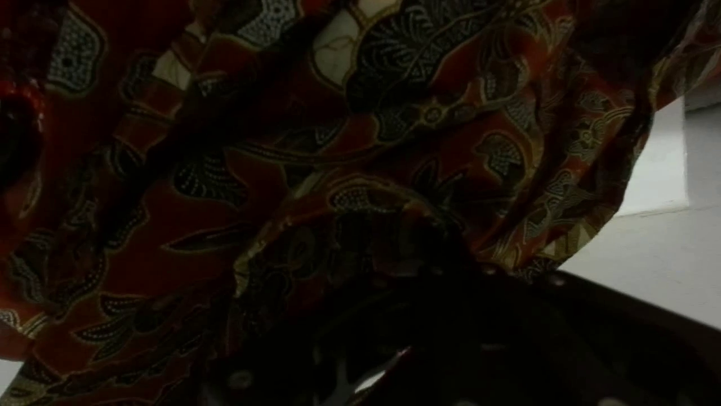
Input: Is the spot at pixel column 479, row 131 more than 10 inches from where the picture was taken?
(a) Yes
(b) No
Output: b
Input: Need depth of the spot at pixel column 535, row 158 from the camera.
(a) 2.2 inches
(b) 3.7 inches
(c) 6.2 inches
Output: c
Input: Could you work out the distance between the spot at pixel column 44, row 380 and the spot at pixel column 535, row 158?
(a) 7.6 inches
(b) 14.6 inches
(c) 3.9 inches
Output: a
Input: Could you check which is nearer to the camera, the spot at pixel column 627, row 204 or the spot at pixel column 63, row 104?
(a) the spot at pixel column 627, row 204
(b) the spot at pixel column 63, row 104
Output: b
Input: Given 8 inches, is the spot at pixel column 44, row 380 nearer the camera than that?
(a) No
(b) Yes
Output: b
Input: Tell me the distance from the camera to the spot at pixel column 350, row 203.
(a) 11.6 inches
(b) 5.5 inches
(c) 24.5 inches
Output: b
